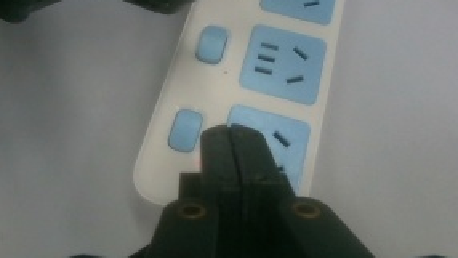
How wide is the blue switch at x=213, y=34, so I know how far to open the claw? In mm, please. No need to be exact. 11 mm.
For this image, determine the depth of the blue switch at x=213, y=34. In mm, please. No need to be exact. 157 mm.
